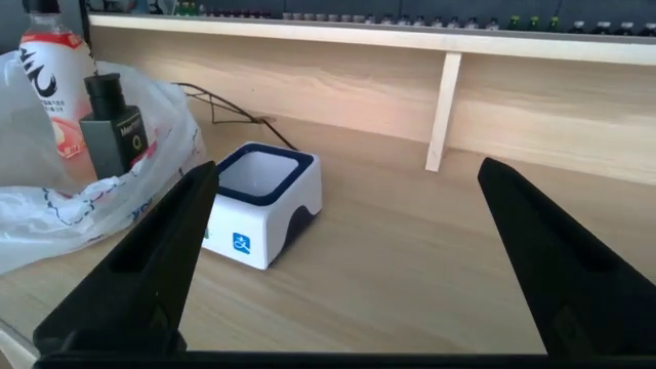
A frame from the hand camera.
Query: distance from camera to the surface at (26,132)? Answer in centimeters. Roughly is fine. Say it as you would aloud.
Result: Forty centimetres
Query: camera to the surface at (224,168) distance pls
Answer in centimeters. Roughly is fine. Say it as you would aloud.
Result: Thirty-one centimetres
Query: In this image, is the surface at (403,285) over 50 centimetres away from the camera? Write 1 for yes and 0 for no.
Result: 0
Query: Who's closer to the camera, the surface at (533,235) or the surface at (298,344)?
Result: The surface at (533,235)
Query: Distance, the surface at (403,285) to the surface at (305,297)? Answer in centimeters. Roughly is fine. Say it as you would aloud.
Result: Eight centimetres
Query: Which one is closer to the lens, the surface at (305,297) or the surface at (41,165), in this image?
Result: The surface at (305,297)
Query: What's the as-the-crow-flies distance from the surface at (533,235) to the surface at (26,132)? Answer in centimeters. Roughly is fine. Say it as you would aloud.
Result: Fifty-two centimetres
